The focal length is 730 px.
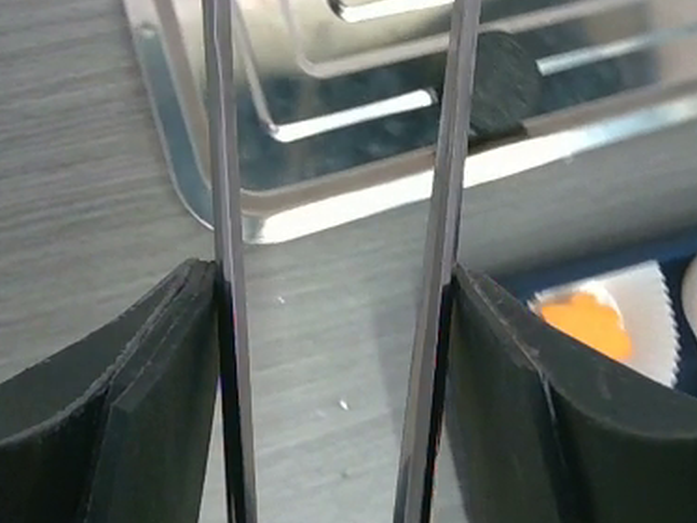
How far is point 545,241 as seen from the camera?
334 mm

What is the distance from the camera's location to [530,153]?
32.5cm

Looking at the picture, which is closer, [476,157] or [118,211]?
[118,211]

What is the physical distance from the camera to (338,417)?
315mm

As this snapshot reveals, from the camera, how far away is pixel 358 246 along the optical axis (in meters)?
0.32

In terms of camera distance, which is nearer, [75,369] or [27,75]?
[75,369]

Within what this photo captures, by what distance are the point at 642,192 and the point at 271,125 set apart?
0.18m

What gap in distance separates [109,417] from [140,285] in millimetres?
228

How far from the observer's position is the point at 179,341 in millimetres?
110

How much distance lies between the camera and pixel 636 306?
322mm

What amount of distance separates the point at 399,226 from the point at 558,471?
0.25 meters

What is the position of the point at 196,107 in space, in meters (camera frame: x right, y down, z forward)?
(-0.063, -0.065, 0.300)

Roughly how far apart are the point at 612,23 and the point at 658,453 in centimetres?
33.1

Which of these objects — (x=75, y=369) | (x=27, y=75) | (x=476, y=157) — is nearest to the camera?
(x=75, y=369)

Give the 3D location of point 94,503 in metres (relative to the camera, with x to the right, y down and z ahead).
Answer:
(-0.025, 0.024, 0.075)

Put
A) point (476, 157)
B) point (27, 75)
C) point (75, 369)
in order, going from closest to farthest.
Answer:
1. point (75, 369)
2. point (27, 75)
3. point (476, 157)

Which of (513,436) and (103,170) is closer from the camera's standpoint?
(513,436)

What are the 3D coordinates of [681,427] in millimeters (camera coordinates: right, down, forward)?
(32, 16, 71)

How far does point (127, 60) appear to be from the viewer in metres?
0.30

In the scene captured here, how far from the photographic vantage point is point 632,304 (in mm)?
322

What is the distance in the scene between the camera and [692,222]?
349 millimetres

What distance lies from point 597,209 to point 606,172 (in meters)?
0.02

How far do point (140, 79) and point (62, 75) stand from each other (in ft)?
0.10
